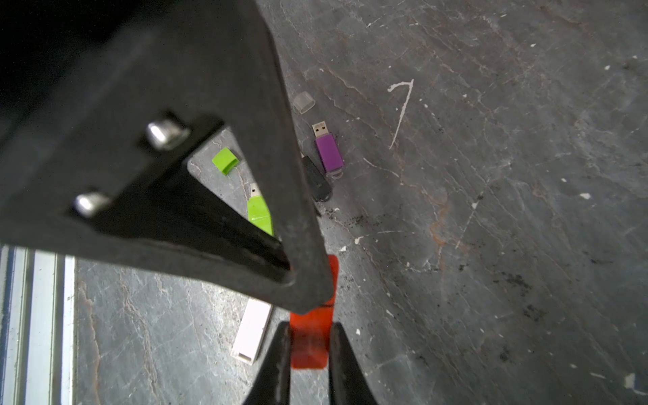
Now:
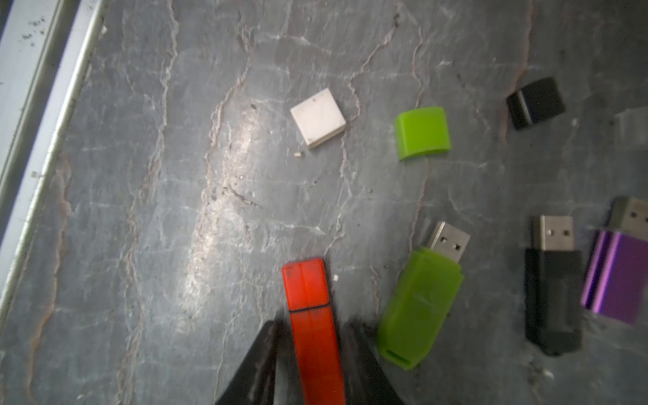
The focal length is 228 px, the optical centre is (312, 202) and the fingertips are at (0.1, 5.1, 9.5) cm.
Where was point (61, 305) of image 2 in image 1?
[103, 352]
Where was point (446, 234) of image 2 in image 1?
[254, 187]
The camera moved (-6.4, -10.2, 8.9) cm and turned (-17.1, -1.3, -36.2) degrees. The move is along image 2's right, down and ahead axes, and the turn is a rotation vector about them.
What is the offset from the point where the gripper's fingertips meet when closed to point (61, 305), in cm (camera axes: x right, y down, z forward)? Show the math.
Match in image 1: (103, 352)
Lens distortion: small
Corrected for the turn = (103, 352) rotated by (17.1, 1.3, 36.2) degrees = (98, 139)
Disparity in y = 139 − 305 = -166 px
Pixels from centre = 139 − 202 = -63 px
Depth = (focal length × move down − pixels from centre × move ahead) ÷ disparity = (228 × (-10.2) − (-63) × 8.9) ÷ (-166) = (-2325.6 − (-560.7)) ÷ (-166) = -1764.9 ÷ (-166) = 10.6 cm
Right of the camera ≈ -11.7 cm
Down from the camera ≈ 4.5 cm
From the fingertips = (right, down, depth) − fingertips = (-11.7, 4.5, 10.6) − (0.1, 5.1, 9.5) = (-11.8, -0.6, 1.1) cm
Would the fingertips close on that exact spot? no
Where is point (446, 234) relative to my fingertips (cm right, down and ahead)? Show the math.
Match in image 1: (254, 187)
Lens distortion: small
Corrected for the turn = (254, 187) rotated by (17.1, 1.3, 36.2) degrees = (298, 86)
Disparity in x = 298 − 446 = -148 px
Pixels from centre = 298 − 312 = -14 px
Depth = (focal length × move right − pixels from centre × move ahead) ÷ disparity = (228 × (-6.4) − (-14) × 8.9) ÷ (-148) = (-1459.2 − (-124.6)) ÷ (-148) = -1334.6 ÷ (-148) = 9.0 cm
Right of the camera = (x − centre x) × depth ÷ focal length = (446 − 312) × 9.0 ÷ 228 = 5.3 cm
Down from the camera = (y − centre y) × depth ÷ focal length = (234 − 202) × 9.0 ÷ 228 = 1.3 cm
From the fingertips = (right, down, depth) − fingertips = (5.3, 1.3, 9.0) − (0.1, 5.1, 9.5) = (5.2, -3.8, -0.5) cm
Would the fingertips close on that exact spot? no
